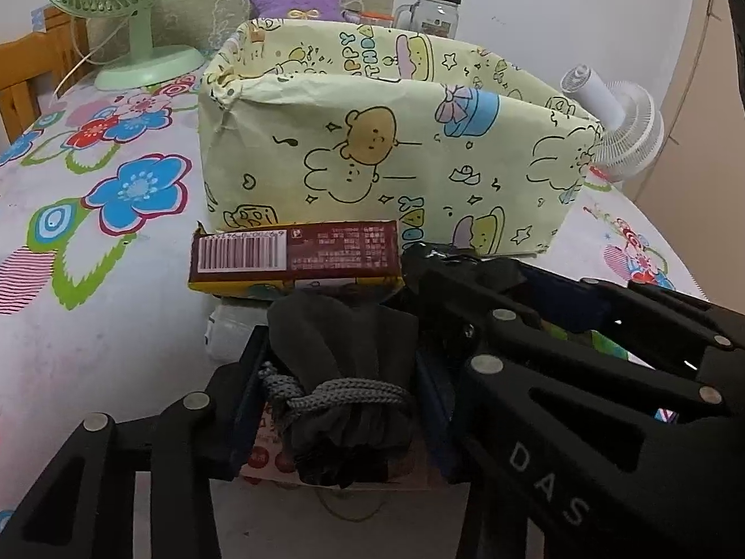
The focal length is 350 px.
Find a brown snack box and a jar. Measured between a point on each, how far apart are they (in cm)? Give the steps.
Brown snack box: pixel (294, 252), depth ≈ 11.3 cm
Jar: pixel (436, 3), depth ≈ 41.6 cm
Difference in the image plane ≈ 40.2 cm
Depth difference = 41.6 − 11.3 = 30.3 cm
Distance = √(difference in the image plane² + depth difference²) = √(40.2² + 30.3²) = 50.3 cm
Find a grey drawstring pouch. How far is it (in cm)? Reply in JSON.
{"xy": [341, 371], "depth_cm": 9.2}
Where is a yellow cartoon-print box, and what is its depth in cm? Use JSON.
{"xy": [379, 156], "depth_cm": 12.8}
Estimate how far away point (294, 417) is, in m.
0.083
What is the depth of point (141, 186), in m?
0.214
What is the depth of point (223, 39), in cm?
50.8
